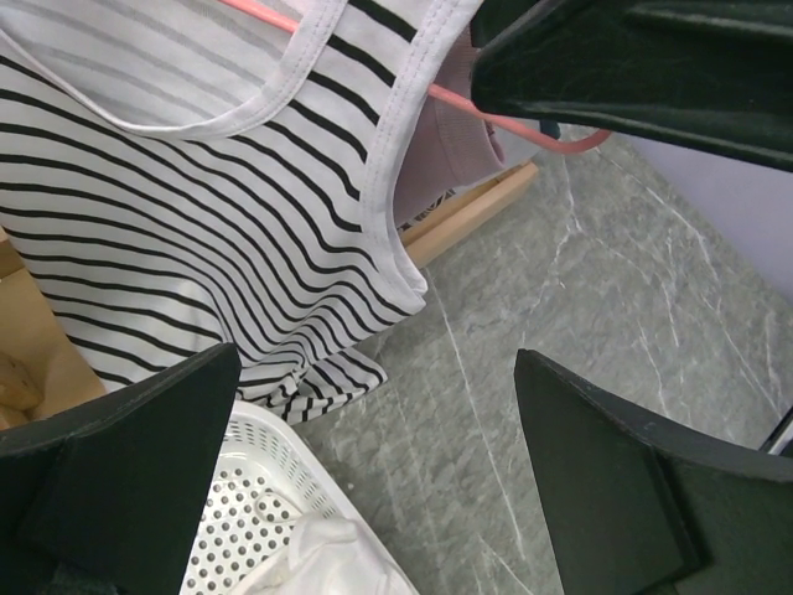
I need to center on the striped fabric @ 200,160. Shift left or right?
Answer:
left
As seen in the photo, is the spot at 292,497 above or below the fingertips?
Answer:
below
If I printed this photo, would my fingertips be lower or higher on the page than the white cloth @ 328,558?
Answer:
higher
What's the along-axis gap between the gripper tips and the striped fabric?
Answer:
0.123 metres
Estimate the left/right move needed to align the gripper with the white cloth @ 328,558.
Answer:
left: 0.040 metres
